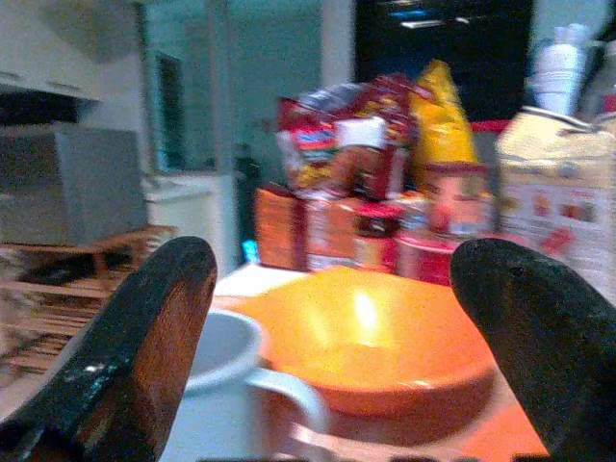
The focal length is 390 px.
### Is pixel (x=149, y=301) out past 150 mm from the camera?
no

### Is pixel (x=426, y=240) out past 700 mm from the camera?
no

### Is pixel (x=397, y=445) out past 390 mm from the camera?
no

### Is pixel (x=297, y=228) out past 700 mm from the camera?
no

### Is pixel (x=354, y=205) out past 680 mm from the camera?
no

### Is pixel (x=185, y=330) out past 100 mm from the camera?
no

